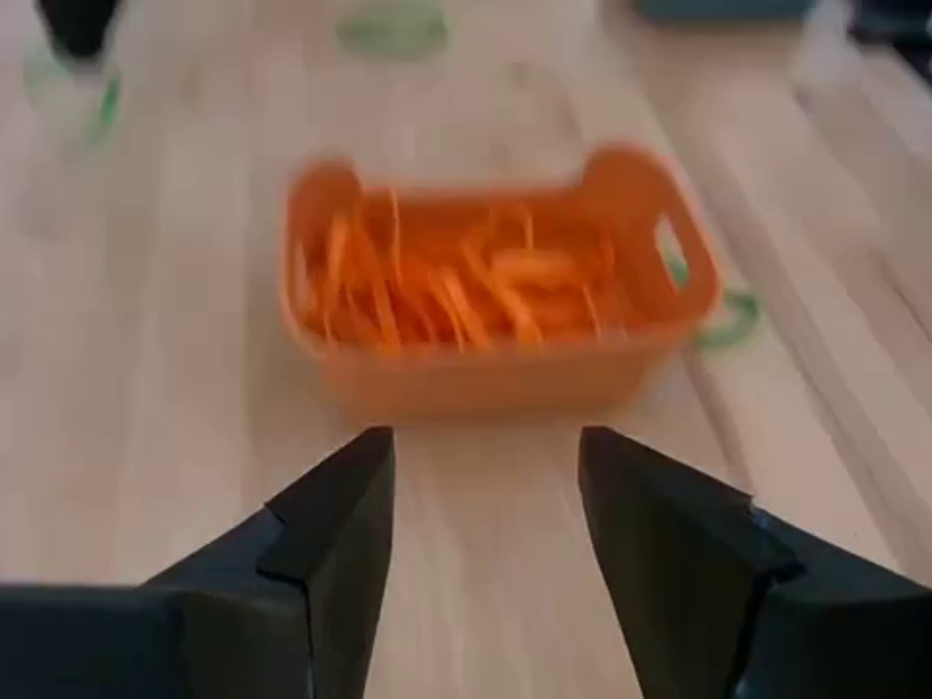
Operator: Does the orange basket at (484, 292) lie closer than 23 cm to the tips of the claw?
Robot: Yes.
